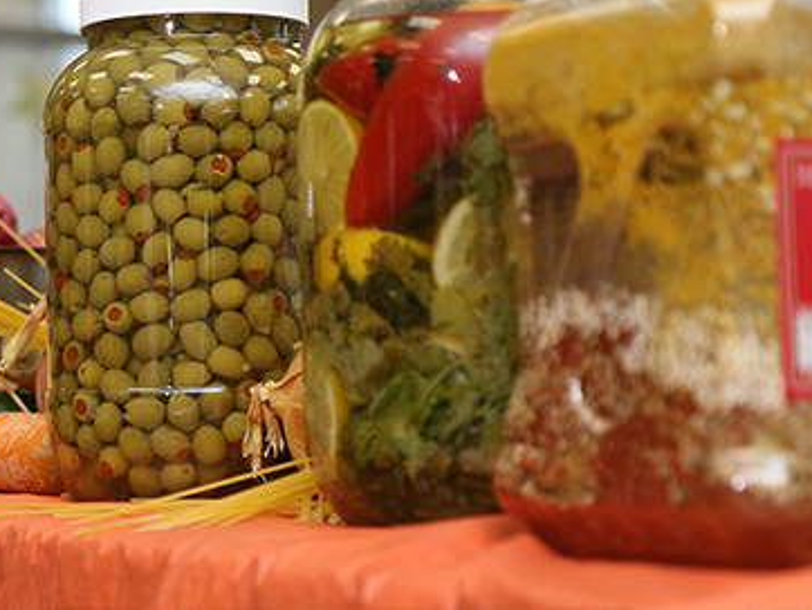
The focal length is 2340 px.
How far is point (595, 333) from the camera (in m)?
0.887
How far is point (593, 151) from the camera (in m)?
0.889
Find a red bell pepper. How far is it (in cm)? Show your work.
Pixel: (416, 111)
Opposite edges: (357, 225), (467, 12)
Size in pixels = sqrt((467 - 357)^2 + (225 - 12)^2) = 240 px
Physical size ≈ 10.0 cm
Depth = focal length * physical size / size in pixels = 2340 * 10.0 / 240 = 97.5 cm
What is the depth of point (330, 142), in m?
1.009
